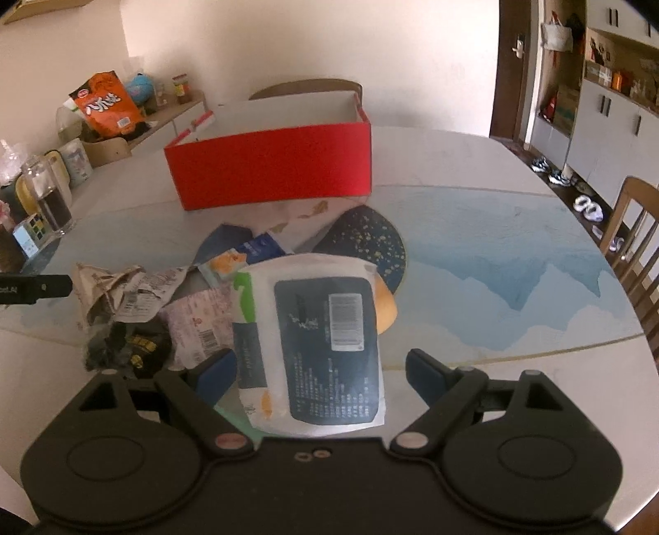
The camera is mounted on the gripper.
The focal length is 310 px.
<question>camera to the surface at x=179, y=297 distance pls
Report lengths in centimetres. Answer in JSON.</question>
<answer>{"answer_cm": 30.1}</answer>
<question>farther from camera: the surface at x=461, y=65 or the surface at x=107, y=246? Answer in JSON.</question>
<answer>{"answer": "surface at x=461, y=65"}</answer>
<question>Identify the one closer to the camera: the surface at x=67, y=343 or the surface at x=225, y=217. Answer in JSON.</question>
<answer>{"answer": "surface at x=67, y=343"}</answer>
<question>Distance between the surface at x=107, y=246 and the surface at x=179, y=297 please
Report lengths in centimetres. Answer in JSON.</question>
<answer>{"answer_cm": 21.4}</answer>
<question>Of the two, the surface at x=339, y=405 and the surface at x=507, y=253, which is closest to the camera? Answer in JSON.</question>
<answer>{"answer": "surface at x=339, y=405"}</answer>
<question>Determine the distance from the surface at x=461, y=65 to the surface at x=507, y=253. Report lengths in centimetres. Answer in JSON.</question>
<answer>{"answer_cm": 112.8}</answer>
